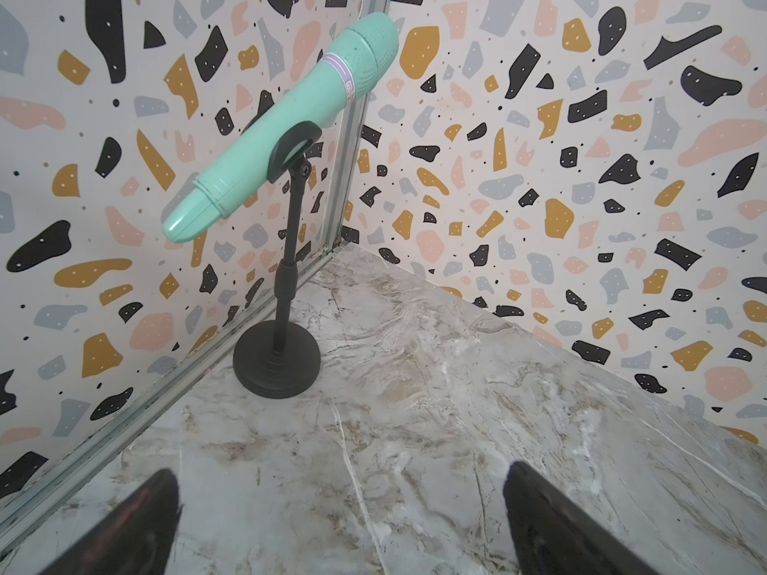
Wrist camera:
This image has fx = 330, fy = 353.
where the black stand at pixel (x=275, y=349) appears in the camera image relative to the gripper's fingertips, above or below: above
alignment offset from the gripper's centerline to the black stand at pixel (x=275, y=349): 0.084 m left / 0.163 m down
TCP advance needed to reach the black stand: 0.287 m
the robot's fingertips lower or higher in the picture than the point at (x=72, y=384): lower
